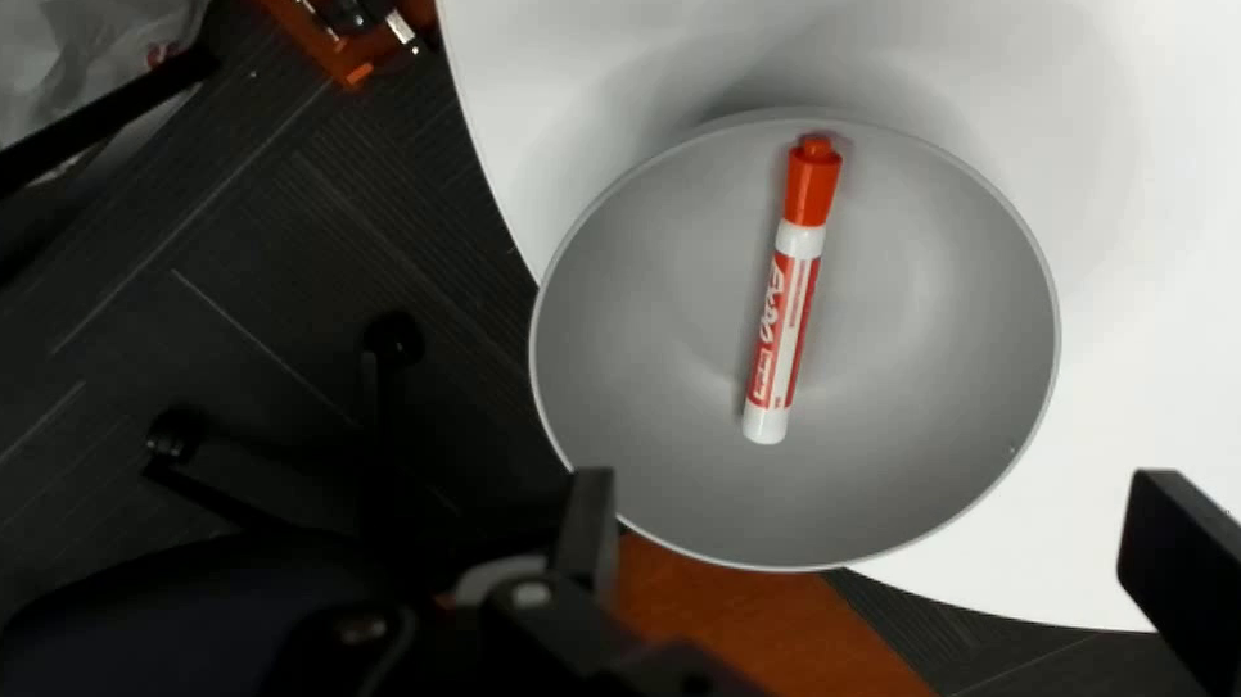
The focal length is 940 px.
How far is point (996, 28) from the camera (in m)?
0.308
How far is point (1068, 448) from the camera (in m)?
0.403
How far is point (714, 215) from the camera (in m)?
0.343
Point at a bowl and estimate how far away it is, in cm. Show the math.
Position in the image: (888, 370)
Edges: (746, 568), (842, 121)
Span in pixels = √((842 - 746)² + (568 - 121)²) = 457 px
Real span ≈ 16.9 cm
Distance = focal length · real span / span in pixels = 940 · 16.9 / 457 = 34.8 cm
